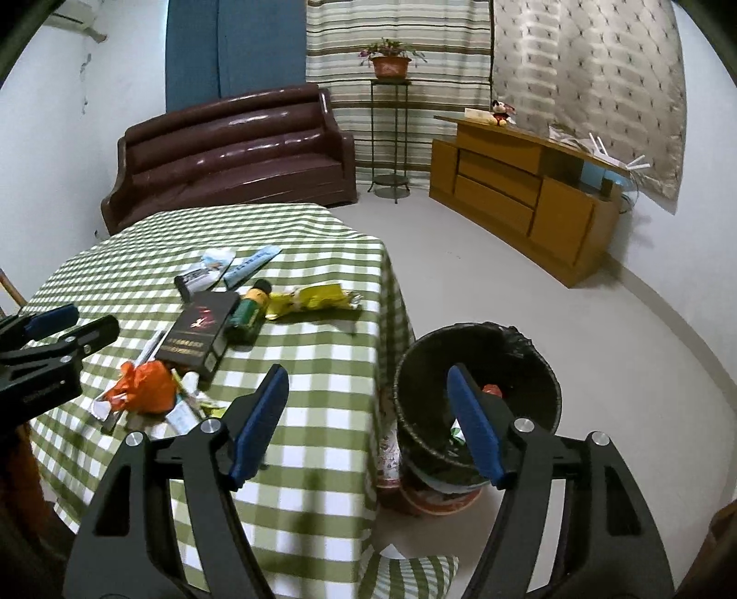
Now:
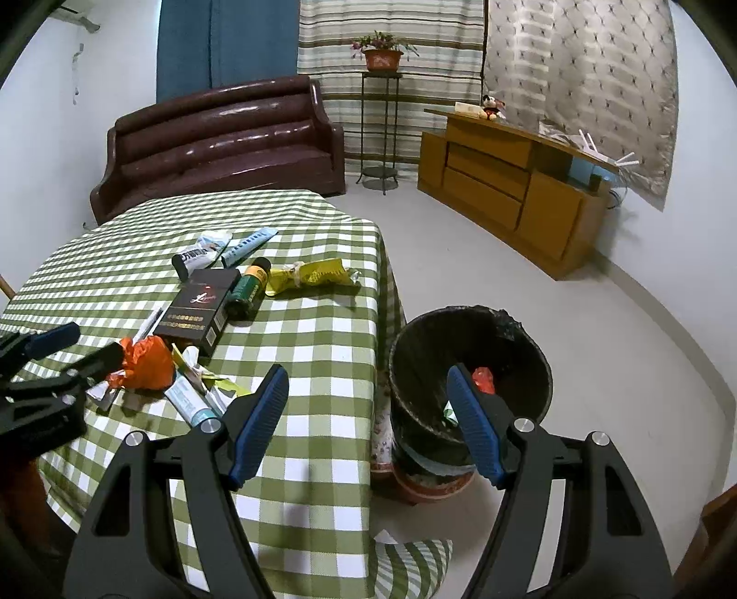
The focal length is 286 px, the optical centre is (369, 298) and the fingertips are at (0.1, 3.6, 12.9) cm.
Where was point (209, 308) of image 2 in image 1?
[208, 334]
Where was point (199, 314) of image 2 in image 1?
[199, 339]
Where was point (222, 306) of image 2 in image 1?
[222, 331]
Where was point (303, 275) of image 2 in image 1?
[303, 300]
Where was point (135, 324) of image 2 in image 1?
[138, 344]
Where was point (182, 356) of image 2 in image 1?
[181, 382]
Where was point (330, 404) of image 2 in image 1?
[326, 436]
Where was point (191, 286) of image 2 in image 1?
[192, 309]
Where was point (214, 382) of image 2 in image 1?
[212, 411]
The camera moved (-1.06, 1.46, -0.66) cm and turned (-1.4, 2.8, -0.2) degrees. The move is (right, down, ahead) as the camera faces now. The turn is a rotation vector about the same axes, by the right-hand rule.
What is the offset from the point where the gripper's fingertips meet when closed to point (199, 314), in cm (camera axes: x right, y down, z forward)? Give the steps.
In image 1: (199, 339)
Lens distortion: too large to triangulate
Depth by eye ≈ 19.6 cm
Right of the camera ≈ -13.4 cm
Down from the camera ≈ 1.2 cm
From the fingertips = (right, down, depth) - fingertips = (-13.4, 1.2, 19.6) - (0.1, 3.6, 12.9) = (-13.5, -2.4, 6.7) cm
Between the fingers? no
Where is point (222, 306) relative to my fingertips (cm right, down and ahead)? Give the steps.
In image 1: (222, 331)
Lens distortion: too large to triangulate
Depth by eye ≈ 20.9 cm
Right of the camera ≈ -11.8 cm
Down from the camera ≈ 0.7 cm
From the fingertips = (right, down, depth) - fingertips = (-11.8, 0.7, 20.9) - (0.1, 3.6, 12.9) = (-11.9, -2.9, 8.0) cm
Between the fingers? no
